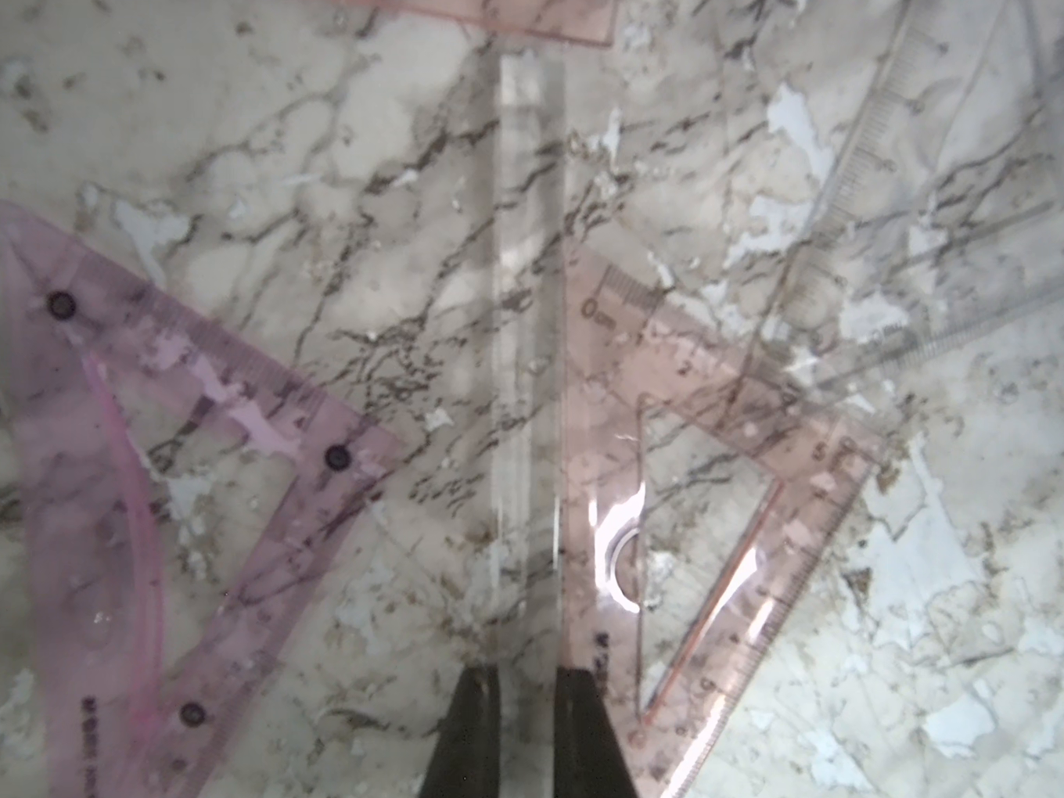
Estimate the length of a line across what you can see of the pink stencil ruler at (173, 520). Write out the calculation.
Physical span ≈ 5.7 cm
Opposite edges: (26, 534), (364, 502)
Apparent span = √((364 − 26)² + (534 − 502)²) = 340 px
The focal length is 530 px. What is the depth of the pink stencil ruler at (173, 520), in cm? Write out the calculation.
Depth = focal length × physical span ÷ apparent span = 530 × 5.7 ÷ 340 = 8.9 cm
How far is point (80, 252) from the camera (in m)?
0.08
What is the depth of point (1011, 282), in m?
0.10
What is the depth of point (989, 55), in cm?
9.5
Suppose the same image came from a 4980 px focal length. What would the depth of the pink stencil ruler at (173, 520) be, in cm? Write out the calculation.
Depth = focal length × physical span ÷ apparent span = 4980 × 5.7 ÷ 340 = 83.5 cm
